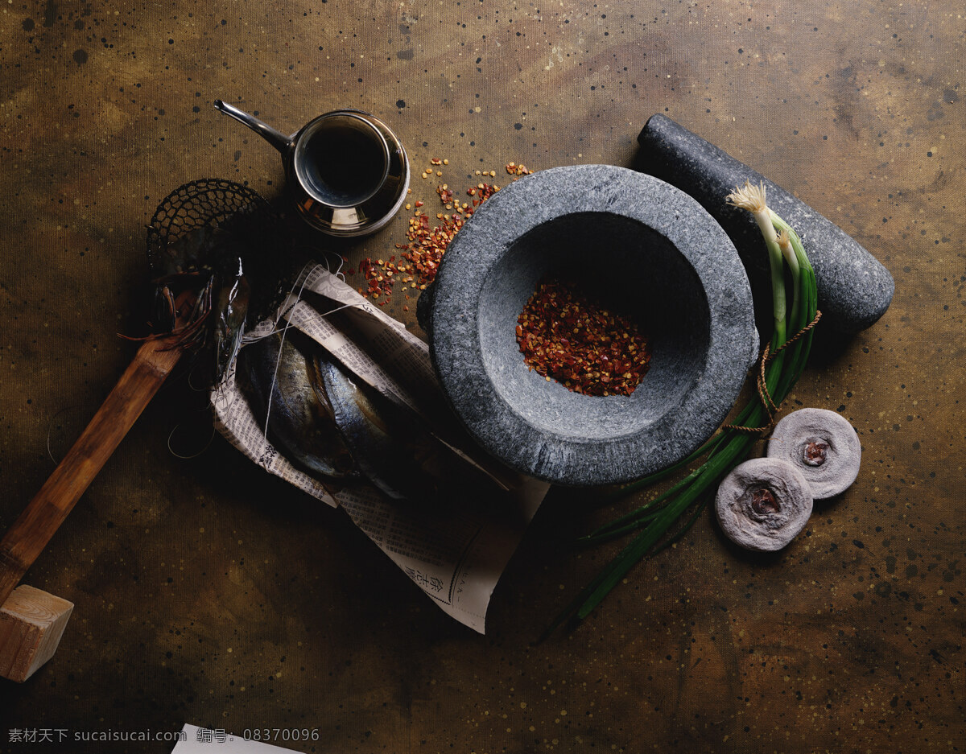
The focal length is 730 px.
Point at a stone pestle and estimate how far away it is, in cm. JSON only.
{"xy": [819, 236], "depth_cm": 43.1}
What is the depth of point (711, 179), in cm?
43.2
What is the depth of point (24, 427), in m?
0.46
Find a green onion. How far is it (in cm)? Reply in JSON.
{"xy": [729, 434], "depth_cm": 45.4}
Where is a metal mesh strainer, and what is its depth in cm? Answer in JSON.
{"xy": [216, 256], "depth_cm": 42.3}
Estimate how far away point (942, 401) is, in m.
0.47
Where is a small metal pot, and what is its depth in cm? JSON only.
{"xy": [340, 169], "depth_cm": 43.7}
